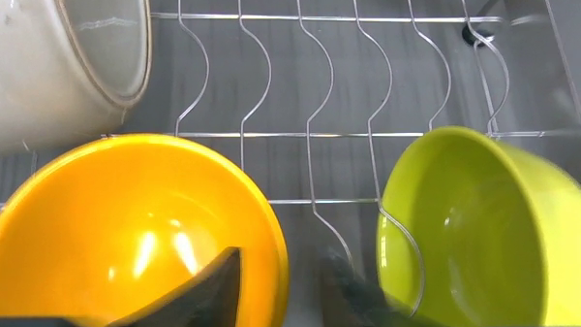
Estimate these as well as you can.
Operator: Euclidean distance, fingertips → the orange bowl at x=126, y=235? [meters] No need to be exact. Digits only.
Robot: 0.07
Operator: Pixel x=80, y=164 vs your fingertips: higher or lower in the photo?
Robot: higher
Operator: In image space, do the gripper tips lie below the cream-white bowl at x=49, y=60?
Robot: yes
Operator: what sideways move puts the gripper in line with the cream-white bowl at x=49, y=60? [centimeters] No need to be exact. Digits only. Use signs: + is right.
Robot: -8
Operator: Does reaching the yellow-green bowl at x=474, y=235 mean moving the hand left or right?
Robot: right
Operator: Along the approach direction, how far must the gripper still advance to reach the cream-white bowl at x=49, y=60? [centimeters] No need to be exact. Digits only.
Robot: 4
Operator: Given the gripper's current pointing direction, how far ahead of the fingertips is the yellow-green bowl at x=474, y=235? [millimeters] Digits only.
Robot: 25
